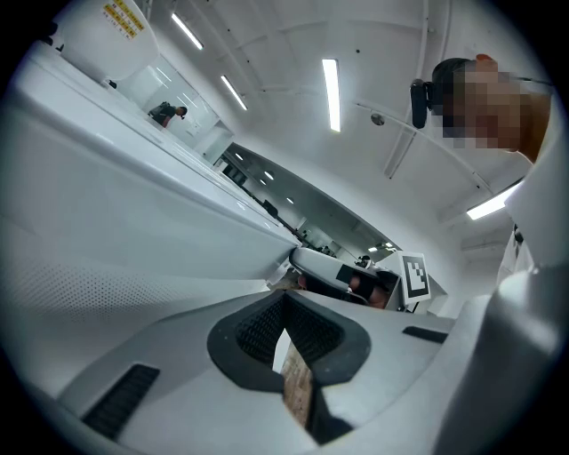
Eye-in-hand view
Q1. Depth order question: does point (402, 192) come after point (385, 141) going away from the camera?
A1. Yes.

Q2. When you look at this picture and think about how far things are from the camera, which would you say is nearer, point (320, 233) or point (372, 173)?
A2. point (372, 173)

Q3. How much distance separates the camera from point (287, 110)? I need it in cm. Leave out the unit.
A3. 323

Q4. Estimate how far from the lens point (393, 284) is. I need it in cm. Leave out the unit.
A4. 12

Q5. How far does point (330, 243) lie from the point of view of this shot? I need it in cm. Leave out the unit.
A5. 456

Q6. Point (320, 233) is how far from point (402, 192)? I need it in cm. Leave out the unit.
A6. 282

